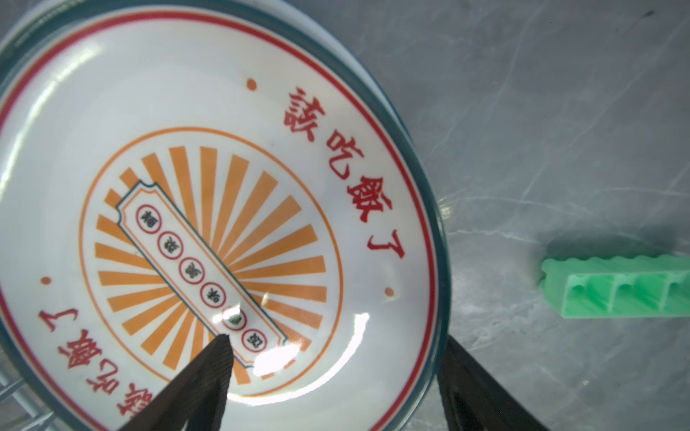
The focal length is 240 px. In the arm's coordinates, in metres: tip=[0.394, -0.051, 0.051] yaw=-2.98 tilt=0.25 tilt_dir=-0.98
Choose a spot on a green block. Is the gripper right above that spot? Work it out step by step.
Green block: pixel (607, 283)
Where the gripper would land: (336, 331)
Error right in the picture ≈ 0.118 m
Error up in the picture ≈ 0.016 m
Picture right, in the arm's axes = (cos(yaw), sin(yaw)) = (cos(-2.98), sin(-2.98)) = (-0.987, -0.161)
Picture up, in the arm's axes = (-sin(yaw), cos(yaw)) = (0.161, -0.987)
Move = error right × picture right + error up × picture up = 0.118 × (-0.987, -0.161) + 0.016 × (0.161, -0.987) = (-0.114, -0.035) m
New position = tip + move = (0.394, -0.051) + (-0.114, -0.035) = (0.280, -0.086) m
Length of the move = √((-0.114)² + (-0.035)²) = 0.119 m
Lined up (within 0.02 m)? 0.119 ≥ 0.02, so no
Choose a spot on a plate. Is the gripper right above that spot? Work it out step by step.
Plate: pixel (216, 198)
Where the gripper would land: (336, 331)
Error right in the picture ≈ -0.046 m
Error up in the picture ≈ 0.052 m
Picture right, in the arm's axes = (cos(yaw), sin(yaw)) = (cos(-2.98), sin(-2.98)) = (-0.987, -0.161)
Picture up, in the arm's axes = (-sin(yaw), cos(yaw)) = (0.161, -0.987)
Move = error right × picture right + error up × picture up = -0.046 × (-0.987, -0.161) + 0.052 × (0.161, -0.987) = (0.054, -0.044) m
New position = tip + move = (0.394, -0.051) + (0.054, -0.044) = (0.448, -0.095) m
Length of the move = √(0.054² + (-0.044)²) = 0.070 m
Lined up (within 0.02 m)? 0.070 ≥ 0.02, so no
